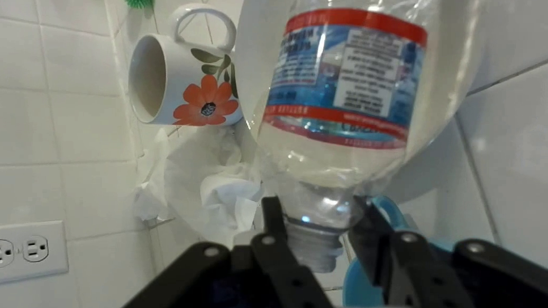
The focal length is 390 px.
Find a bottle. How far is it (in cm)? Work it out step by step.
Position in the image: (348, 69)
Edges: (267, 100), (408, 133)
Size in the image = √((408 - 267)² + (133 - 100)²) = 145 px
Actual size ≈ 5.5 cm
Depth = focal length × actual size / size in the image = 390 × 5.5 / 145 = 14.8 cm
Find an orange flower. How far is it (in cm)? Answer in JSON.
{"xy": [209, 106], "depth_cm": 36.8}
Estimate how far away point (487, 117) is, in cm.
23.1
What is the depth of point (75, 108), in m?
0.58
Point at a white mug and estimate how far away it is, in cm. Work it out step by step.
Position in the image: (181, 71)
Edges: (181, 5), (186, 124)
Size in the image = √((186 - 181)² + (124 - 5)²) = 119 px
Actual size ≈ 10.5 cm
Depth = focal length × actual size / size in the image = 390 × 10.5 / 119 = 34.4 cm
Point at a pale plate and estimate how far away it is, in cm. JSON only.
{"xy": [454, 45], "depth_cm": 22.2}
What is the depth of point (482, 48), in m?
0.21
